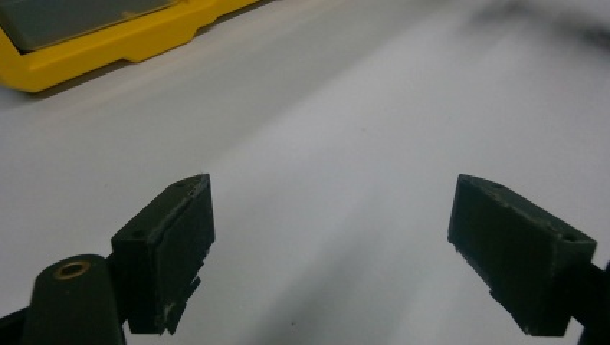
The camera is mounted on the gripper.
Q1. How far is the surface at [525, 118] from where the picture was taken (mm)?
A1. It's roughly 248mm from the lens.

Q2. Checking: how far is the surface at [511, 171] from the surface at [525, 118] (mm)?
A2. About 67mm.

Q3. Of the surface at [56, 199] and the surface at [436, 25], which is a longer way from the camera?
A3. The surface at [436, 25], it's more distant.

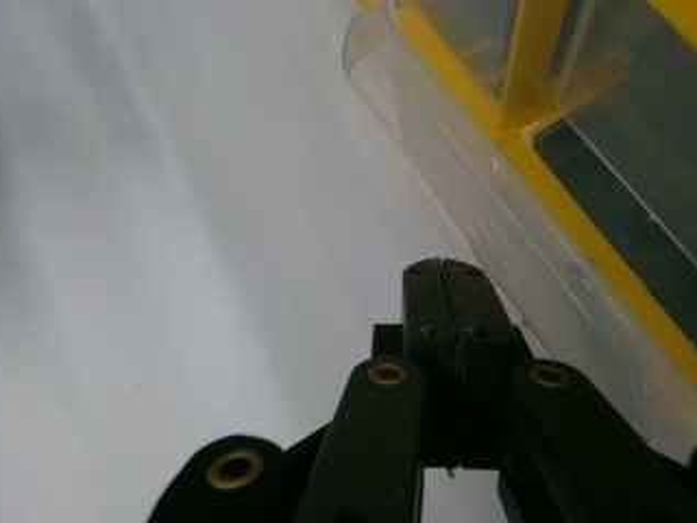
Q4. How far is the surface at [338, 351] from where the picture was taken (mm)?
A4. It's roughly 183mm from the lens.

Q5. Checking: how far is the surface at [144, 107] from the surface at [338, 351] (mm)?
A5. About 158mm.

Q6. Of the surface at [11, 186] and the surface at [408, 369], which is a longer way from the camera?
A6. The surface at [11, 186], it's more distant.

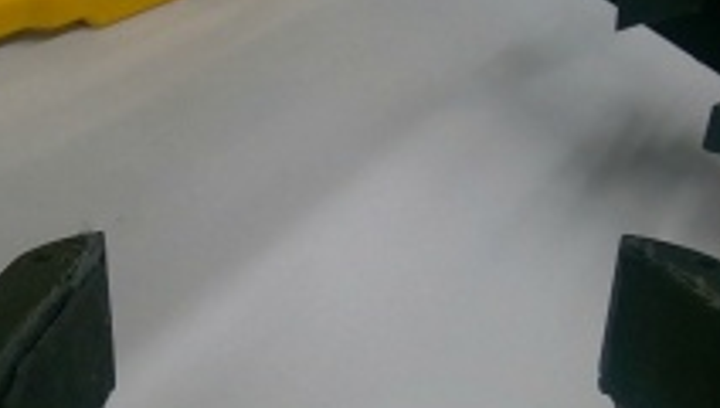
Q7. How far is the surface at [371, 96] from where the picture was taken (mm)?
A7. It's roughly 333mm from the lens.

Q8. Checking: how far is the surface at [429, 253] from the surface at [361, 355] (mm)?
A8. About 60mm.

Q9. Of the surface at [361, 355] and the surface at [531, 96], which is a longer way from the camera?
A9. The surface at [531, 96], it's more distant.

